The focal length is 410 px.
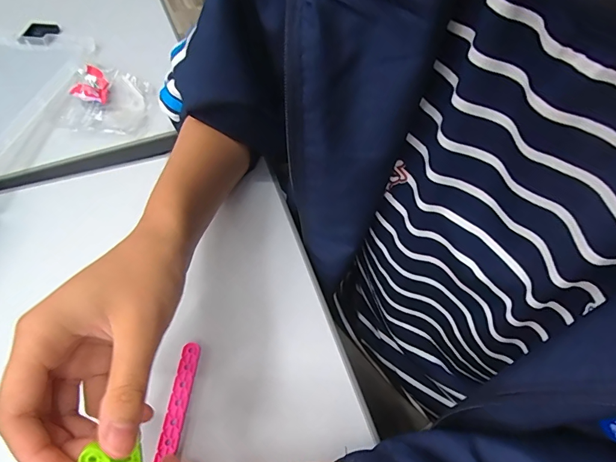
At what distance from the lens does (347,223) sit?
272mm

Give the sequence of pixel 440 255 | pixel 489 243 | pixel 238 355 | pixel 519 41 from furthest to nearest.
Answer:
pixel 238 355
pixel 440 255
pixel 489 243
pixel 519 41

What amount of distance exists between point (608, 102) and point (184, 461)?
0.288 metres

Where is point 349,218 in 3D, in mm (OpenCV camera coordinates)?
(26, -7, 268)

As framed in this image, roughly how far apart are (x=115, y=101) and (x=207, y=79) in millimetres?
205

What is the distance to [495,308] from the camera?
238mm

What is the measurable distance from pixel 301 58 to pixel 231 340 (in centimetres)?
19.8

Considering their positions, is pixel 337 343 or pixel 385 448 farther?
pixel 337 343

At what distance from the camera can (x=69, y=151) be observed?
41.1 cm

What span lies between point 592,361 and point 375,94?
150 millimetres

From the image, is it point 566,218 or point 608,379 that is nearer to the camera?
point 608,379

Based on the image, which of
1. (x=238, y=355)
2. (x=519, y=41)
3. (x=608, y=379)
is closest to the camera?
(x=608, y=379)

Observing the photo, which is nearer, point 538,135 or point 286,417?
point 538,135

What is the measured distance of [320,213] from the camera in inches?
10.77

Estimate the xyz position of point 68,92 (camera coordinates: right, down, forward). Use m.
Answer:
(-0.264, -0.150, 0.455)

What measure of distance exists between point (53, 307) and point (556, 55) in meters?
0.245

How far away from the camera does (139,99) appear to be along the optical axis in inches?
17.95

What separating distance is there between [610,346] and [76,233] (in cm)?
40.2

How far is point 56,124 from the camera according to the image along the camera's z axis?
0.428 m

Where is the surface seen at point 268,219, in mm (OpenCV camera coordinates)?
(-37, -9, 374)

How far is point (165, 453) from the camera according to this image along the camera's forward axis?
0.247 metres

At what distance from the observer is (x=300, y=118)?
0.719 ft

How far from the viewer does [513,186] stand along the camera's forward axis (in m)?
0.208
